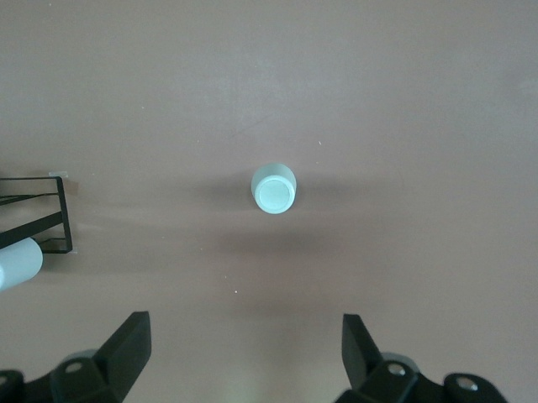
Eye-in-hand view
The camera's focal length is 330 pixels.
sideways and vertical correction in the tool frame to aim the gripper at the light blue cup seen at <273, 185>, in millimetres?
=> 17 millimetres to the right; 50 millimetres up
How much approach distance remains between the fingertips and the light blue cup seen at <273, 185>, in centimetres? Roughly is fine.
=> 30 centimetres
